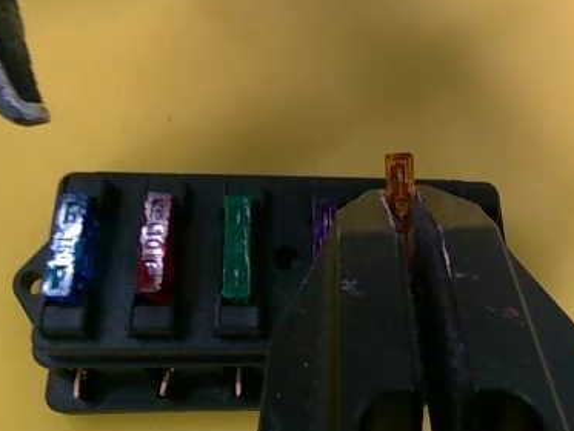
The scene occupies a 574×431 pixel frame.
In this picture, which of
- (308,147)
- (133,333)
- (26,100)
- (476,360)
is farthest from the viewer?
(308,147)

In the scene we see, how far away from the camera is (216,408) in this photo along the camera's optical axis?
0.127 metres

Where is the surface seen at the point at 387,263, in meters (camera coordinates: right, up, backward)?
(0.012, -0.006, -0.071)

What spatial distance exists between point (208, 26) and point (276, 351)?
0.391 ft

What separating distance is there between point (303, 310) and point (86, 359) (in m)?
0.062

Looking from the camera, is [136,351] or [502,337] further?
[136,351]

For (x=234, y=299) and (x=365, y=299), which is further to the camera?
(x=234, y=299)

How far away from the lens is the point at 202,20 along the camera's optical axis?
0.537 ft

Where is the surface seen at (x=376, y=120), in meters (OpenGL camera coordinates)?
(0.023, 0.025, -0.157)

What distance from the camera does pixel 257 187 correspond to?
13.0 centimetres

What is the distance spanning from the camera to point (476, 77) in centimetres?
16.3

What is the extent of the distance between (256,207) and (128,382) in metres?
0.043

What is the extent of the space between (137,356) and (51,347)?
0.049 ft

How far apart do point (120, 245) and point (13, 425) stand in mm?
43

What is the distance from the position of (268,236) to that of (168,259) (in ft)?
0.067

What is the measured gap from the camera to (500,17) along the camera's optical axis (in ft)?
0.561

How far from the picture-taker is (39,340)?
0.115 m

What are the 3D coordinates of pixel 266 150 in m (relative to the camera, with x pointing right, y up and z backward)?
(-0.005, 0.016, -0.152)

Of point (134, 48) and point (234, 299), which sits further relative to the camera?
point (134, 48)

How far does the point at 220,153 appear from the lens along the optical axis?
0.152 metres

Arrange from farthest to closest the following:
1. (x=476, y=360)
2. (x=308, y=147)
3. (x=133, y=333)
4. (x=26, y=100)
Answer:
(x=308, y=147), (x=133, y=333), (x=26, y=100), (x=476, y=360)

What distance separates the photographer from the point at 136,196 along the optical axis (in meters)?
0.126

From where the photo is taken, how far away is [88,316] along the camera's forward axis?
0.116 m
